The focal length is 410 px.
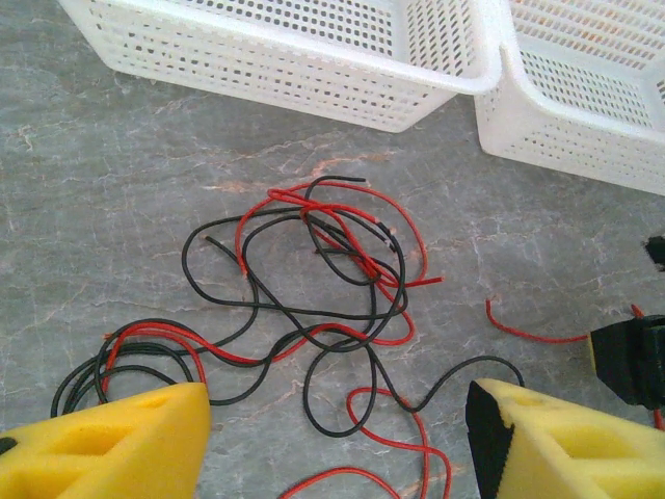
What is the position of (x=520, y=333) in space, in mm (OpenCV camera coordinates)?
(164, 70, 346)

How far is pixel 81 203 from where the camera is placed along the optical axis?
29.6 cm

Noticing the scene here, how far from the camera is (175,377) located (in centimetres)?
26.7

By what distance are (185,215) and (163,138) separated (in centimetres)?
7.3

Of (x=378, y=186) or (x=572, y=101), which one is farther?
(x=572, y=101)

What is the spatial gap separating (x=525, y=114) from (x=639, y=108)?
12.23 inches

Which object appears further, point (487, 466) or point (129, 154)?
point (129, 154)

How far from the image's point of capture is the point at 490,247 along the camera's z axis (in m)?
0.378

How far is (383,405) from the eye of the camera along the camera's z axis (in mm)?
295

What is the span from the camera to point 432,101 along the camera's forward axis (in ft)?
1.075

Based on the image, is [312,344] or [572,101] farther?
[572,101]

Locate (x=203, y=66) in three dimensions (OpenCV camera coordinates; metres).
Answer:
(-0.096, -0.142, 0.314)

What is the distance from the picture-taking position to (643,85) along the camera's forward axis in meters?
0.543

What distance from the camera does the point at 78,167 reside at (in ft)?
1.001

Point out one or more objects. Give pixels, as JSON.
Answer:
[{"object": "cables", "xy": [333, 270]}]

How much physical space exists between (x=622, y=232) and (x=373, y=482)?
37.2 centimetres

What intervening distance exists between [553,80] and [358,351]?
0.428 meters

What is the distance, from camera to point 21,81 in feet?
1.051
